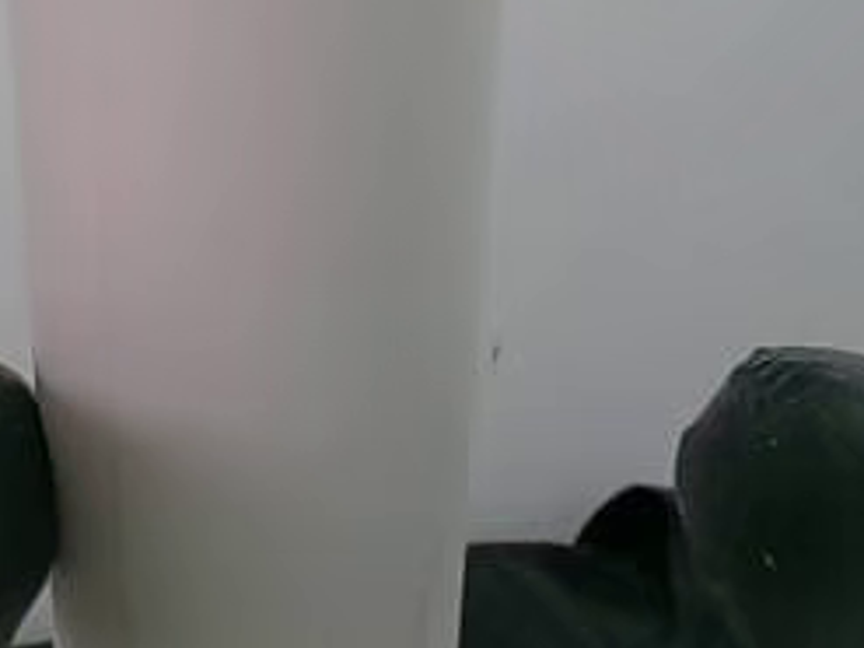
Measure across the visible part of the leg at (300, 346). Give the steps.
Physical span ≈ 3.0 cm
Edges: (36, 346), (480, 346)
Span in pixels = 480 - 36 = 444 px
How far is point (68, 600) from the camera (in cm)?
10.2
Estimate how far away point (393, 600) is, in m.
0.10
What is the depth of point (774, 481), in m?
0.09
